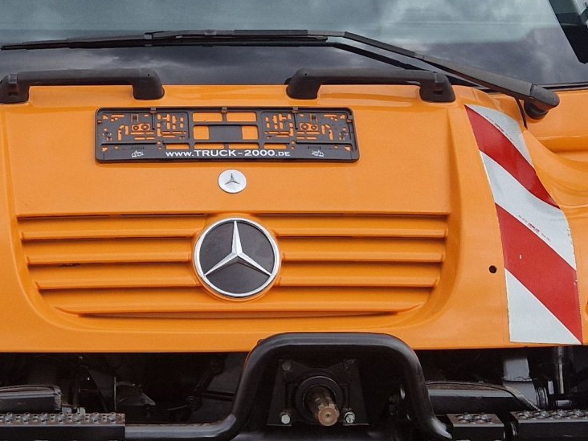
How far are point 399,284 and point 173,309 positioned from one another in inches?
17.8

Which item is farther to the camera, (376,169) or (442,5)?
(442,5)

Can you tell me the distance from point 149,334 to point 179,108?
0.54 meters

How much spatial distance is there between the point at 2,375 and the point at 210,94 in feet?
2.54

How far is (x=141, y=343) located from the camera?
2.16m

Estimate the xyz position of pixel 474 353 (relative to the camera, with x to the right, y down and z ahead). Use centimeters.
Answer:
(37, 27, 235)

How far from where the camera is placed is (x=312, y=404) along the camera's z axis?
7.04 feet

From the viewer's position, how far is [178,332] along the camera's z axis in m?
2.17

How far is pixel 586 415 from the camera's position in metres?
2.15

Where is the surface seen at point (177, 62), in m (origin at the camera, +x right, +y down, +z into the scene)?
(-0.27, -0.37, 2.63)

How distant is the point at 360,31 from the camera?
2741 millimetres

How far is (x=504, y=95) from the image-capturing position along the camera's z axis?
106 inches

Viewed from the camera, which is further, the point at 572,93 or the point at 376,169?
the point at 572,93

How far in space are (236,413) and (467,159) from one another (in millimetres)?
754

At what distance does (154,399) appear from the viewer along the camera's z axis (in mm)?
2324

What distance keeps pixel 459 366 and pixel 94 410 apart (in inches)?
29.6

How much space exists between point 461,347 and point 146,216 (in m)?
0.67

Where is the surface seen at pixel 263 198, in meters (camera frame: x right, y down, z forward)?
(-0.06, -0.04, 2.27)

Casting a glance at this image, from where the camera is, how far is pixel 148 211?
2.24 m

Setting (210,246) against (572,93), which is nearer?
(210,246)

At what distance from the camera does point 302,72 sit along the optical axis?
2509mm
